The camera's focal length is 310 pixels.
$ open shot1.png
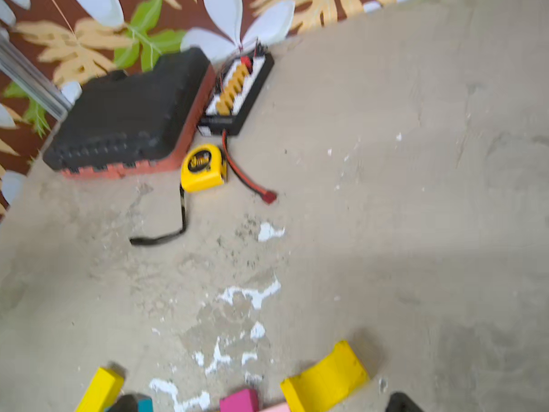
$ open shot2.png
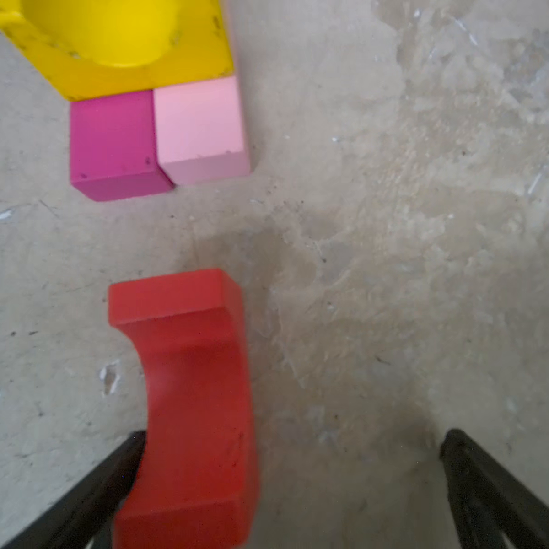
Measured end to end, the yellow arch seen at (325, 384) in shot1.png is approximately 59mm.
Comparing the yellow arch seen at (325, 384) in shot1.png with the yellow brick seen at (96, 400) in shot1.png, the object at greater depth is the yellow brick.
